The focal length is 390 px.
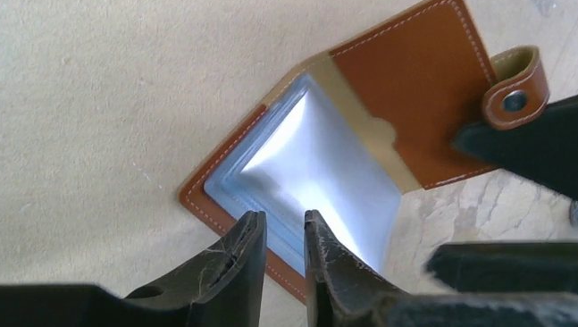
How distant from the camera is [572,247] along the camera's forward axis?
9.8 cm

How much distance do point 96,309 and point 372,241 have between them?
0.194 m

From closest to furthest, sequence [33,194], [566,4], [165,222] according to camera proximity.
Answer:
[33,194] → [165,222] → [566,4]

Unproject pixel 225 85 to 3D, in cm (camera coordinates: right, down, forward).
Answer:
(-2.8, -3.5, 17.0)

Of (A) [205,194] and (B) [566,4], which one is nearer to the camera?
(A) [205,194]

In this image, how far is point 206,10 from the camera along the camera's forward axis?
0.159 meters

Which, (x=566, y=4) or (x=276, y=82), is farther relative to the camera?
(x=566, y=4)

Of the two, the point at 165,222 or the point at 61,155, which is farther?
the point at 165,222

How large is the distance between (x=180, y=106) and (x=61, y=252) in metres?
0.074

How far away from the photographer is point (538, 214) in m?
0.320

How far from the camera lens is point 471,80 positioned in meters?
0.157

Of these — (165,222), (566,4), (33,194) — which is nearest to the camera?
(33,194)

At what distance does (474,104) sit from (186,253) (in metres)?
0.146

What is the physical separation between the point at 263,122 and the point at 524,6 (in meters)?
0.206

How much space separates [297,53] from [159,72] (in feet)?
0.209

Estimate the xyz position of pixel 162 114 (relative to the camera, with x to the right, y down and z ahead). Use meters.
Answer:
(-0.052, -0.020, 0.161)

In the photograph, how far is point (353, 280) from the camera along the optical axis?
0.079 metres

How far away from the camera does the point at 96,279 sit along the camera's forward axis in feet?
0.538

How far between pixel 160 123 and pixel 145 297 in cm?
10.4

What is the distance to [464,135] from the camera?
0.554 feet

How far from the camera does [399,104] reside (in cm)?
17.8

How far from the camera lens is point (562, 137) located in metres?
0.152

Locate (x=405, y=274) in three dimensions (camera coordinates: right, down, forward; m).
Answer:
(0.078, 0.075, 0.256)
